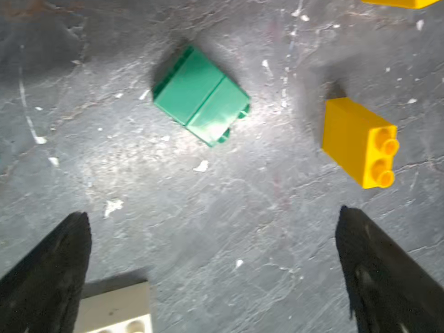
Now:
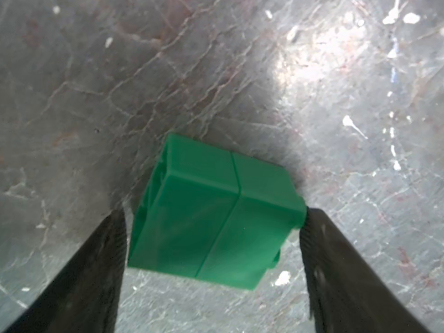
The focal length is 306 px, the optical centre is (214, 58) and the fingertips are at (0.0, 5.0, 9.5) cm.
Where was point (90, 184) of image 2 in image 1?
[118, 44]
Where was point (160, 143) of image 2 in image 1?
[167, 34]
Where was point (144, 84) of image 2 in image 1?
out of view
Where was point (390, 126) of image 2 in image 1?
[285, 76]
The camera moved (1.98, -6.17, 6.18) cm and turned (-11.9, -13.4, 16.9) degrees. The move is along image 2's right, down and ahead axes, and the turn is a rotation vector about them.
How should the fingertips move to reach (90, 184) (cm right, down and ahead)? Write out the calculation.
Same point in image 1: (118, 44)
Lens distortion: small
Without the rotation = (118, 44) rotated by (11.9, 13.4, -16.9) degrees = (181, -1)
Shift in y = -1 - 184 = -185 px
Pixels from centre = -1 - 58 = -59 px
Depth = (focal length * move down - pixels from centre * move ahead) / shift = (306 * (-6.17) - (-59) * 6.18) / (-185) = (-1888.02 - (-364.62)) / (-185) = -1523.4 / (-185) = 8.2 cm
Right of the camera: about -3.4 cm
Down from the camera: about 3.2 cm
Offset = (right, down, depth) - fingertips = (-3.4, 3.2, 8.2) - (0.0, 5.0, 9.5) = (-3.4, -1.8, -1.3) cm
Would the fingertips close on that exact spot? no
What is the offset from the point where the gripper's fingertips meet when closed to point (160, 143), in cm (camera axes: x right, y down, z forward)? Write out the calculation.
Same point in image 1: (167, 34)
Lens distortion: small
Without the rotation = (167, 34) rotated by (11.9, 13.4, -16.9) degrees = (223, -26)
Shift in y = -26 - 143 = -169 px
Pixels from centre = -26 - 58 = -84 px
Depth = (focal length * move down - pixels from centre * move ahead) / shift = (306 * (-6.17) - (-84) * 6.18) / (-169) = (-1888.02 - (-519.12)) / (-169) = -1368.9 / (-169) = 8.1 cm
Right of the camera: about -1.4 cm
Down from the camera: about 2.1 cm
Offset = (right, down, depth) - fingertips = (-1.4, 2.1, 8.1) - (0.0, 5.0, 9.5) = (-1.4, -2.9, -1.4) cm
Would the fingertips close on that exact spot? no
